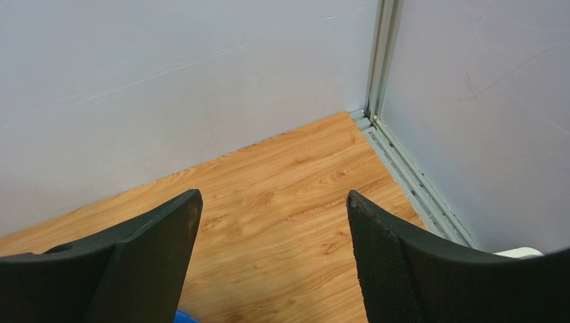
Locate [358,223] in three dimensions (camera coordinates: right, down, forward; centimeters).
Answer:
(3.3, 2.7, 12.4)

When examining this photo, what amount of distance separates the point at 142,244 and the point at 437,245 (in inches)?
3.44

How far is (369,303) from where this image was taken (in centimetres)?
11.0

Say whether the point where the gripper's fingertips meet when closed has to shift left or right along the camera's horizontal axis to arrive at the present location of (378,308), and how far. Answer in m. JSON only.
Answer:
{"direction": "right", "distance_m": 0.039}

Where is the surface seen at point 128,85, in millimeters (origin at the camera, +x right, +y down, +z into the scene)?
(-241, -116, 450)

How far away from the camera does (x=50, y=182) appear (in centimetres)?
54.1

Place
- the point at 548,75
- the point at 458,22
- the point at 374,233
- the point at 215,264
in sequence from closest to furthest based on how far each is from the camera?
the point at 374,233, the point at 548,75, the point at 458,22, the point at 215,264

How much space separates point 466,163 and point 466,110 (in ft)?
0.31

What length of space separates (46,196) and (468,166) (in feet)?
2.54

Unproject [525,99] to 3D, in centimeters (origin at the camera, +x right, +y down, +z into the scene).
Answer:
(28.2, -7.0, 33.2)

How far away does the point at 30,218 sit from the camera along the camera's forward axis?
592 millimetres

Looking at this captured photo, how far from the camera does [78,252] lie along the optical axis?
0.07 m

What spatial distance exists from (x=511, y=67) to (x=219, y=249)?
1.658ft

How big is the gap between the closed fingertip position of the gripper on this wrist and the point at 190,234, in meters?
0.04

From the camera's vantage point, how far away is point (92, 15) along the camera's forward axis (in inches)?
14.36

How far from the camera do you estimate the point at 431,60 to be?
45.7 cm

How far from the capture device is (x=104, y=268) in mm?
73

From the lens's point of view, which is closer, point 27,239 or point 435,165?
point 435,165

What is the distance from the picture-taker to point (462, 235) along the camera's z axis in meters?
0.53

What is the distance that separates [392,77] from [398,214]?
0.27 m

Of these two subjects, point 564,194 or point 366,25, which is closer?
point 564,194

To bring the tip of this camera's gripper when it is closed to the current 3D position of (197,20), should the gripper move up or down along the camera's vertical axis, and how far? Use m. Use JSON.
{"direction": "up", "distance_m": 0.219}

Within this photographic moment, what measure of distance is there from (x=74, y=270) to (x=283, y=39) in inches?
18.85

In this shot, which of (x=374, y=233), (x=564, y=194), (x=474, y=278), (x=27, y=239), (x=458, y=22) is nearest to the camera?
(x=474, y=278)

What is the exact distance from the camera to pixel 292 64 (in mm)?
528

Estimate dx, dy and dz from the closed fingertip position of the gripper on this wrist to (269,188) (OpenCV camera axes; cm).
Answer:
(-2.0, 3.9, 43.3)

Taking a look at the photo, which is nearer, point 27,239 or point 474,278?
point 474,278
